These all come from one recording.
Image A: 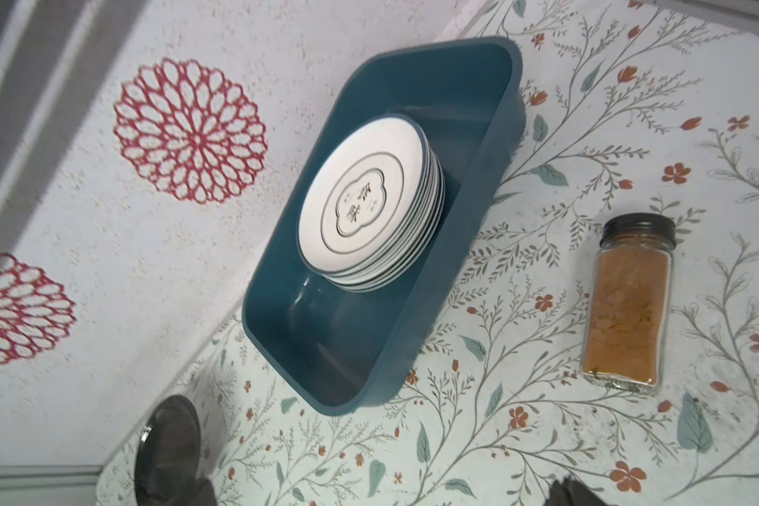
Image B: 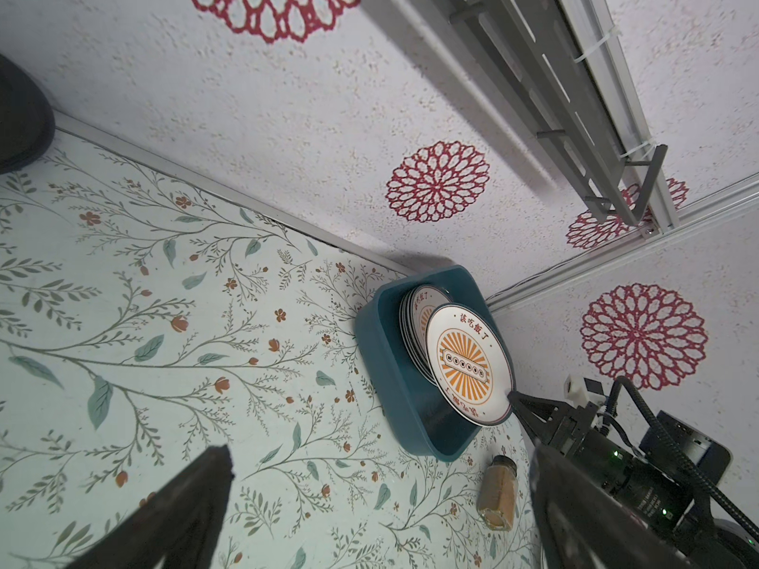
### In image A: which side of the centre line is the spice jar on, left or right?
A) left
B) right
B)

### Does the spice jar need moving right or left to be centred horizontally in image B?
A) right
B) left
B)

